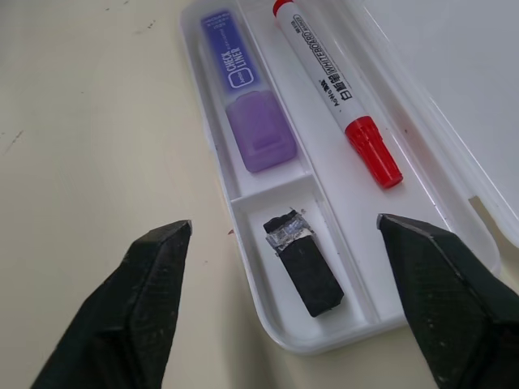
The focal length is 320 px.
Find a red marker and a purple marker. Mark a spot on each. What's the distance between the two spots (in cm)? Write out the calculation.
Red marker: pixel (361, 130), depth ~ 14.6 cm
Purple marker: pixel (263, 137), depth ~ 15.1 cm
Offset across the image ~ 4.4 cm
Depth offset = 15.1 - 14.6 = 0.5 cm
Total distance = sqrt(offset across the image**2 + depth offset**2) = sqrt(4.4**2 + 0.5**2) = 4.4 cm
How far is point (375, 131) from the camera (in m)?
0.144
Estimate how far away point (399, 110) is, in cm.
14.9
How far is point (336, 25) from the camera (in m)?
0.178
